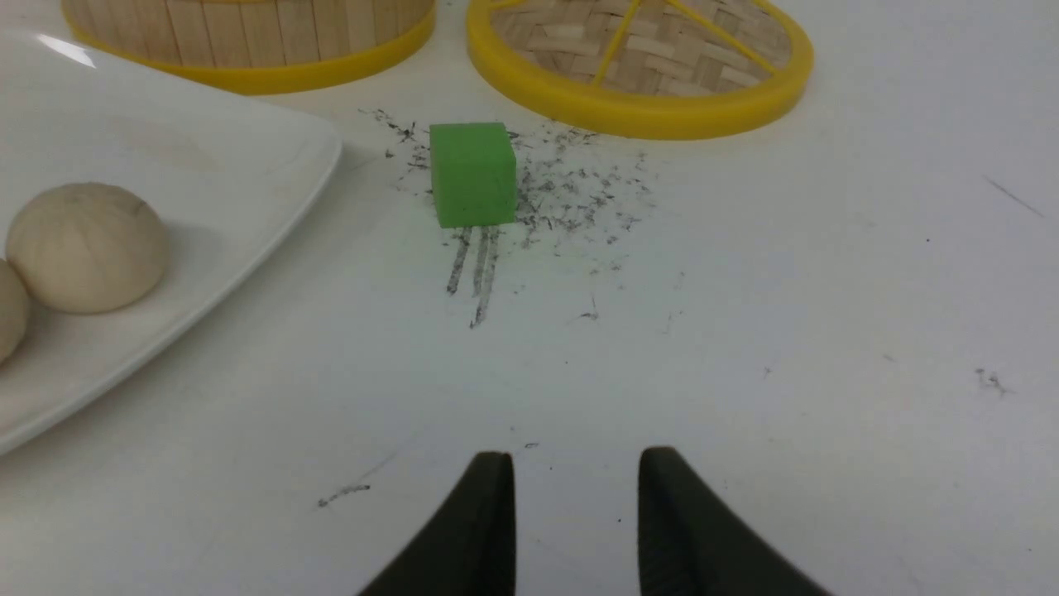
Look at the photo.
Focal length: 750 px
Does a rightward nudge carry the plate at <226, 158> away from the centre or toward the centre of the image?
(a) toward the centre
(b) away from the centre
a
If the image is split into two equal columns numbered 0 and 1 from the right, which holds the plate at <226, 158>, column 0 or column 1?
(a) column 1
(b) column 0
a
